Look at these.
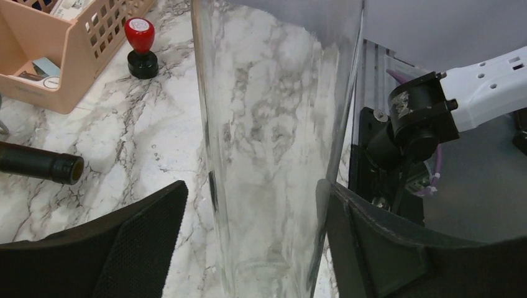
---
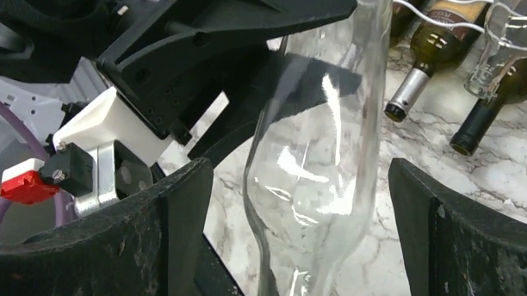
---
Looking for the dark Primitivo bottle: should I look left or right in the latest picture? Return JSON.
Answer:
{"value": "right"}
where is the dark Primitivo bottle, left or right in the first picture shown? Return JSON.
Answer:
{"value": "left"}
